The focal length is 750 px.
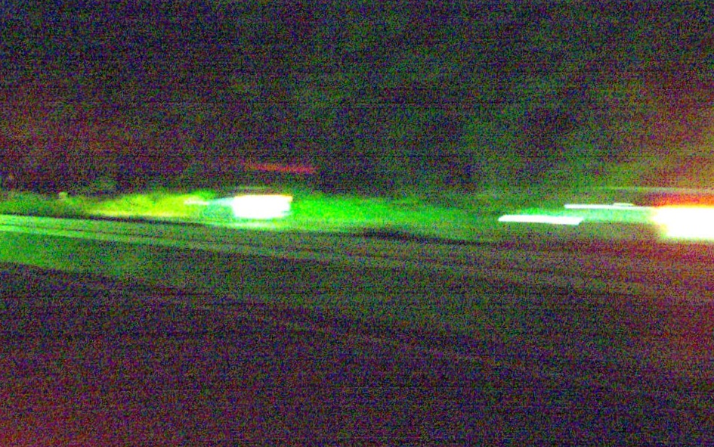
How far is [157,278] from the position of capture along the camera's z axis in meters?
10.7

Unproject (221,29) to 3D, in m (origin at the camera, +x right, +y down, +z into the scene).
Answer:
(-7.65, -10.66, 42.43)

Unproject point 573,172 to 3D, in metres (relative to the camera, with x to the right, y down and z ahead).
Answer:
(8.14, -1.88, 27.81)

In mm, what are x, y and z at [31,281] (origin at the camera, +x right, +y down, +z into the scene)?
(-4630, 786, 11118)

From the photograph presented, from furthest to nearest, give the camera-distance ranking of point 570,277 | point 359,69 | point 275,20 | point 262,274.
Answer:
point 275,20, point 359,69, point 262,274, point 570,277

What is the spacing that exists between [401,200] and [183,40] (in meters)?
18.4

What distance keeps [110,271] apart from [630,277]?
800 cm

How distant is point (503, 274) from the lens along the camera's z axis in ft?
22.8

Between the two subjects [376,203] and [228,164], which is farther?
[228,164]

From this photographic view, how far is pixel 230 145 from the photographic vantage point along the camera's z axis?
4197 cm

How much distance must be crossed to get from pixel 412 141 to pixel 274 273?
2221 cm

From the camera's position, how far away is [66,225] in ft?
42.9

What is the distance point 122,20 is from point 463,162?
24.3 metres

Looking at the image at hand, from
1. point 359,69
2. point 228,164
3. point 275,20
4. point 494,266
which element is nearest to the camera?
point 494,266

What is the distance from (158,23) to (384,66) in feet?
77.1

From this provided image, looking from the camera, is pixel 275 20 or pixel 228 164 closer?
pixel 275 20

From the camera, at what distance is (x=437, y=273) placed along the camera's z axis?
795 cm

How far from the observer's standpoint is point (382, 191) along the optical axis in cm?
3547

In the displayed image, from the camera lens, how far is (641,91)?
2441 cm

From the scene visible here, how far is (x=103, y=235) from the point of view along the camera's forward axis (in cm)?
1216

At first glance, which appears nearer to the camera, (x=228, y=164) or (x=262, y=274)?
(x=262, y=274)

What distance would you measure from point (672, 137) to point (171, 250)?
2078 cm

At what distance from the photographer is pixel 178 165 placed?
48299mm
